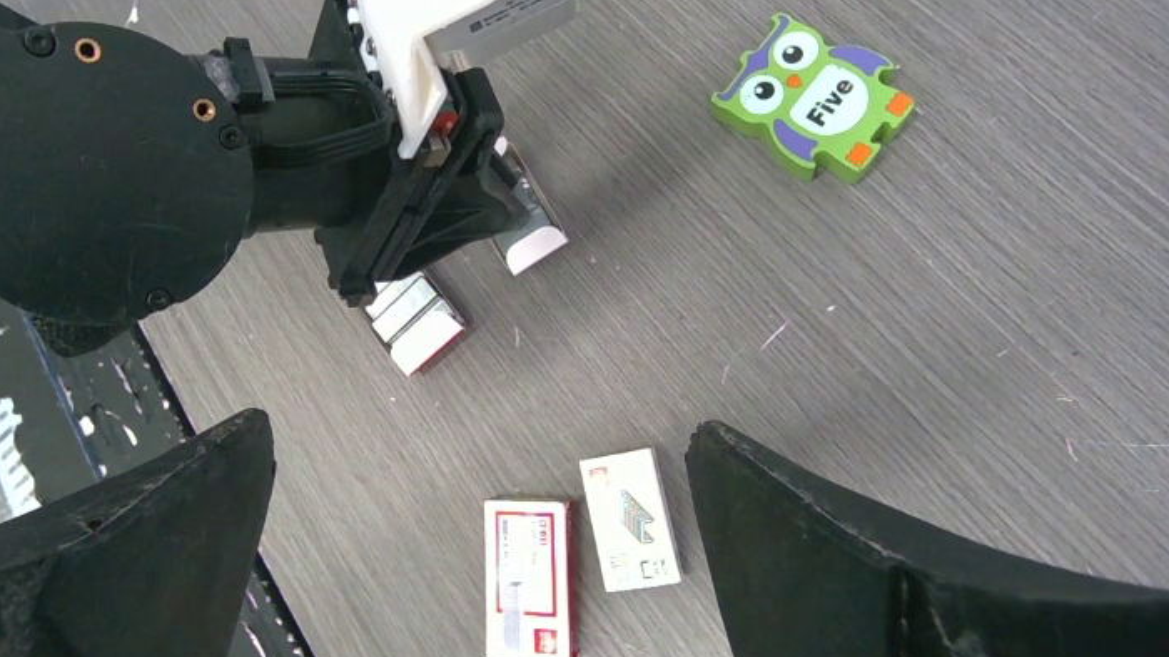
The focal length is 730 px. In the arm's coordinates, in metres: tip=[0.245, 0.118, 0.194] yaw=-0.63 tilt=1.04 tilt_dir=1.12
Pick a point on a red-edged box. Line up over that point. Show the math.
Red-edged box: pixel (528, 524)
Where the gripper would land: (596, 394)
Offset right in the image ≈ -0.029 m
Offset up in the image ≈ -0.057 m
Image right, in the arm's axes = (cos(yaw), sin(yaw)) = (cos(-0.63), sin(-0.63)) = (0.808, -0.589)
Image up, in the arm's axes = (-sin(yaw), cos(yaw)) = (0.589, 0.808)
Move = offset right * image right + offset up * image up = -0.029 * (0.808, -0.589) + (-0.057) * (0.589, 0.808) = (-0.057, -0.029) m
Goal = tip + move = (0.245, 0.118) + (-0.057, -0.029) = (0.188, 0.089) m
Distance to move = sqrt((-0.057)^2 + (-0.029)^2) = 0.064 m
Lined up before moving (within 0.02 m)? 0.064 >= 0.02, so no
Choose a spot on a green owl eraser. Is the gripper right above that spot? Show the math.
Green owl eraser: pixel (807, 97)
Where the gripper would land: (596, 394)
Offset right in the image ≈ 0.093 m
Offset up in the image ≈ 0.121 m
Image right, in the arm's axes = (cos(yaw), sin(yaw)) = (cos(-0.63), sin(-0.63)) = (0.808, -0.589)
Image up, in the arm's axes = (-sin(yaw), cos(yaw)) = (0.589, 0.808)
Move = offset right * image right + offset up * image up = 0.093 * (0.808, -0.589) + 0.121 * (0.589, 0.808) = (0.146, 0.043) m
Goal = tip + move = (0.245, 0.118) + (0.146, 0.043) = (0.391, 0.161) m
Distance to move = sqrt(0.146^2 + 0.043^2) = 0.152 m
Lined up (within 0.02 m)? 0.152 >= 0.02, so no
